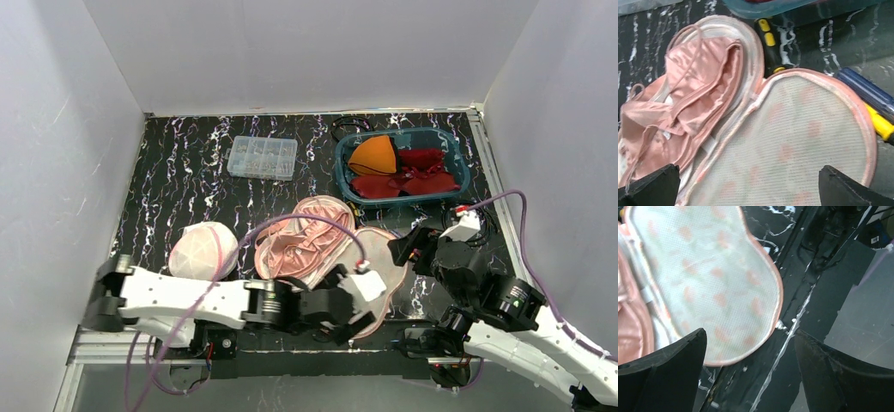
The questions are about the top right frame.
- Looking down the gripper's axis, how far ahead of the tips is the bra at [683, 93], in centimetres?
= 22.2
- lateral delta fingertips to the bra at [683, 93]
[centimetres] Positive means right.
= -10.2
